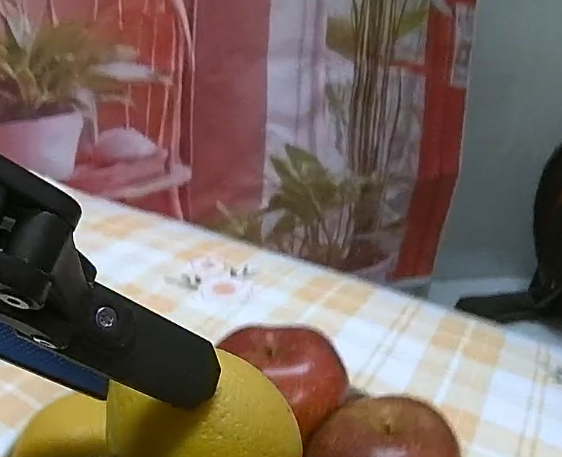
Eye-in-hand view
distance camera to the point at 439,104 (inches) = 36.2
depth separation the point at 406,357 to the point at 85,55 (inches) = 11.8
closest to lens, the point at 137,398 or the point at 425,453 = point at 137,398
